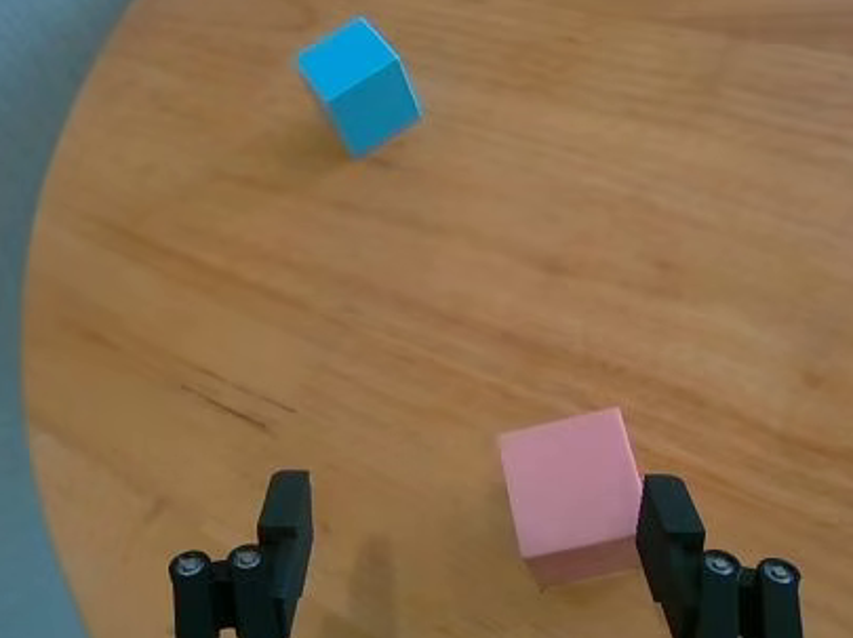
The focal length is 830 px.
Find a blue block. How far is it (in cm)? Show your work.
Position in the image: (352, 68)
Edge pixels: (331, 34), (393, 136)
Size in the image = sqrt((393 - 331)^2 + (136 - 34)^2) = 119 px
Actual size: about 4.2 cm
Depth = focal length * actual size / size in the image = 830 * 4.2 / 119 = 29.3 cm
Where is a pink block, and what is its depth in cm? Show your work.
Position in the image: (571, 474)
Edge pixels: (559, 422), (594, 576)
Size in the image = sqrt((594 - 559)^2 + (576 - 422)^2) = 158 px
Actual size: about 3.9 cm
Depth = focal length * actual size / size in the image = 830 * 3.9 / 158 = 20.5 cm
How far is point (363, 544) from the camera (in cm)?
22.5
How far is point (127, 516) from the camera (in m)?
0.248
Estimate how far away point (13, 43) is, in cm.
44.7
